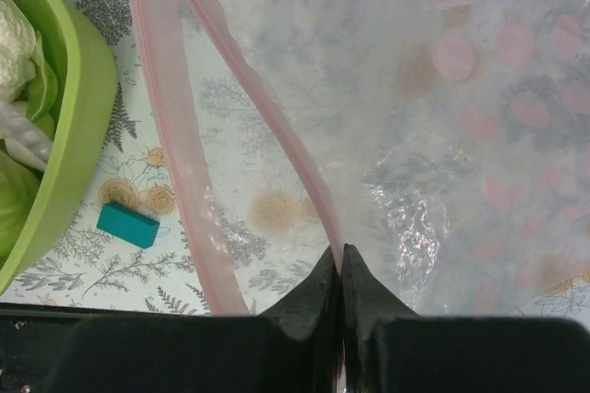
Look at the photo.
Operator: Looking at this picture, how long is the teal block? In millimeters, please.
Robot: It's 53 mm long.
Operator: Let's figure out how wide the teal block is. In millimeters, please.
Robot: It measures about 28 mm.
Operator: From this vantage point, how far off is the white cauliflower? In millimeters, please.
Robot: 267 mm.
